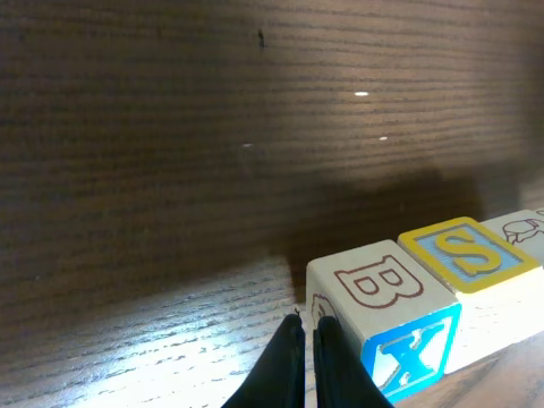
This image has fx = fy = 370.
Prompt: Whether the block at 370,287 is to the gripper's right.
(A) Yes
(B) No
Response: A

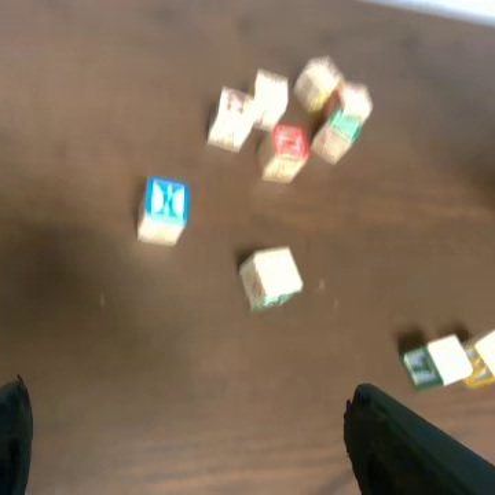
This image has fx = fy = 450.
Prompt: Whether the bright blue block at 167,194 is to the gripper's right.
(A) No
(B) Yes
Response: A

